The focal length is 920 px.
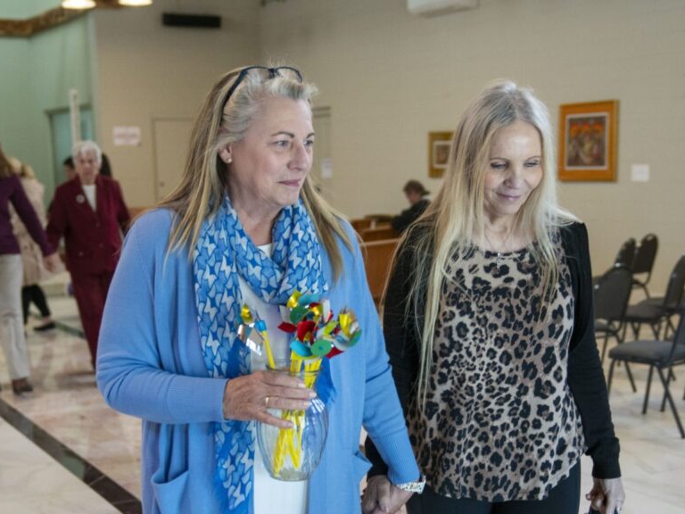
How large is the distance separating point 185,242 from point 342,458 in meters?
0.51

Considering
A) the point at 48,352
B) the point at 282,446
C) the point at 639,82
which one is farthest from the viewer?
the point at 639,82

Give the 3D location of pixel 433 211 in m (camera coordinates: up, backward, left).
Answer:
(0.10, -2.07, -0.20)

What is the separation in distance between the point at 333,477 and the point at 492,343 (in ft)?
1.53

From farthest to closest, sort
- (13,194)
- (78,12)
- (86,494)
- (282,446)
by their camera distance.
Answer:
(78,12) > (13,194) > (86,494) > (282,446)

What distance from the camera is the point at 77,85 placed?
1431cm

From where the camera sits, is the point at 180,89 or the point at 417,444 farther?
the point at 180,89

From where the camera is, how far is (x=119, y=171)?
45.7ft

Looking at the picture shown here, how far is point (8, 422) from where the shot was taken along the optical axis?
545cm

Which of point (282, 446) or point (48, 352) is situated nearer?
point (282, 446)

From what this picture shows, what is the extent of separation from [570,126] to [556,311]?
8.07m

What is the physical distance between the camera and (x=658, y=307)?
21.1 feet

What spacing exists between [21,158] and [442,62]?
812cm

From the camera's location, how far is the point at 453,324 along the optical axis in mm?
1955

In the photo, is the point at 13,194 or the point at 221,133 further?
the point at 13,194

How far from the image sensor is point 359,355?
177cm

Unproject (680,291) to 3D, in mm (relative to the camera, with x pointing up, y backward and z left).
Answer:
(-248, -6611, -2447)

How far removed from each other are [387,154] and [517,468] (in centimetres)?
1077

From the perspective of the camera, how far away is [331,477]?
171 centimetres

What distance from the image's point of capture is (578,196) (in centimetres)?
965

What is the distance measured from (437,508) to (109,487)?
2704 mm

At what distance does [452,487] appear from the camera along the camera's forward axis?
6.44ft

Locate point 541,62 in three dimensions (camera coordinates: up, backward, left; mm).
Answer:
(2118, -9948, -2167)
